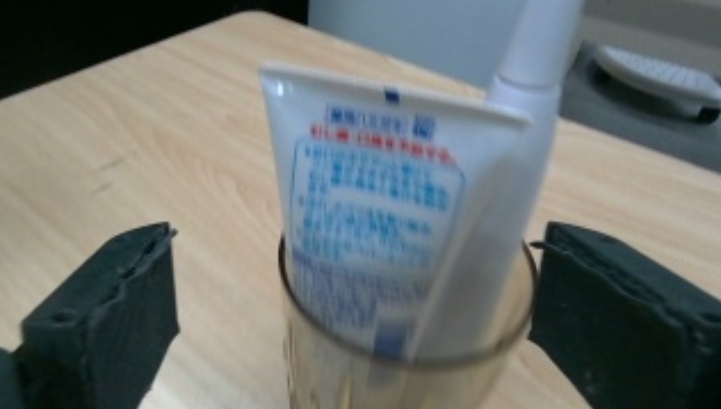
Which is the more faraway one, pixel (290,401) or the white toothpaste tube at pixel (366,220)? Tell me briefly. -> It would be pixel (290,401).
Distance, the white toothpaste tube at pixel (366,220) to pixel (589,218)? Tell me briefly. -> I get 0.250 m.
Between pixel (717,222) and pixel (701,193), what's the distance? Tell me briefly. -> Close to 0.032 m.
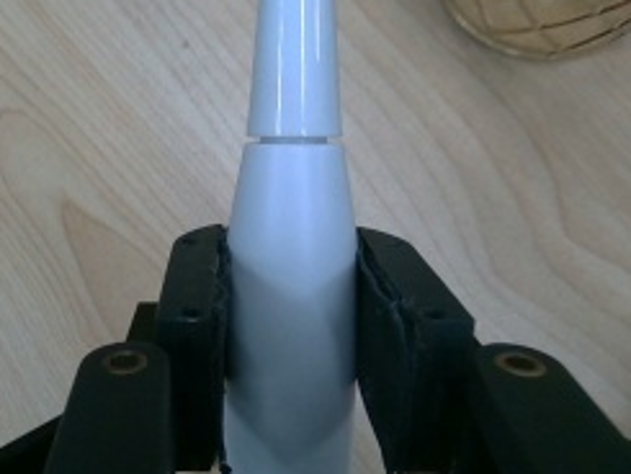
Which is the more faraway one, pixel (495,271) or pixel (263,119)? Tell me briefly. -> It would be pixel (495,271).
Distance, pixel (263,119) to the white electric toothbrush at pixel (289,264)? Tell me briefly. -> I get 0.024 m.
Between pixel (495,271) and pixel (320,168), what's the distance? Tell me briefly. -> Close to 0.103 m.
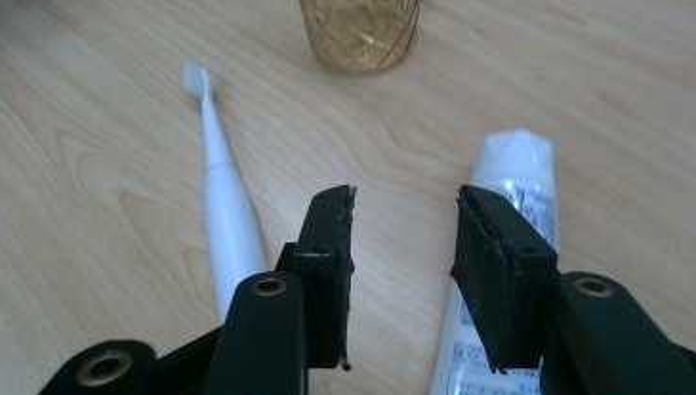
Which is the more faraway one, the toothpaste tube at pixel (479,388) or the white toothbrush at pixel (225,222)? Tell me briefly. -> It would be the white toothbrush.
Distance, the white toothbrush at pixel (225,222) to the amber cup at pixel (363,12)? Tell me briefly. -> I get 0.134 m.
Between pixel (485,281) and the toothpaste tube at pixel (479,388), what's the distance? Tell me briefly. -> Close to 0.095 m.
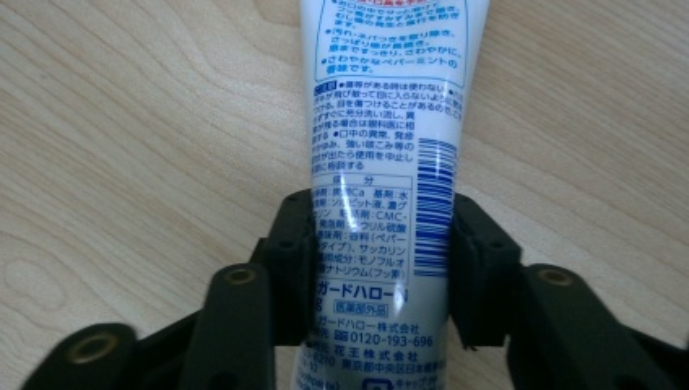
Which is the more faraway one, pixel (527,216) or the toothpaste tube at pixel (382,163)? Tell me briefly. -> It would be pixel (527,216).
Distance, the toothpaste tube at pixel (382,163) to the shiny tube at pixel (382,122)? Tell me briefly. -> I get 0.009 m.
Between pixel (527,216) and pixel (72,36), what's the distance? Tell me briefly. -> Close to 0.169 m.
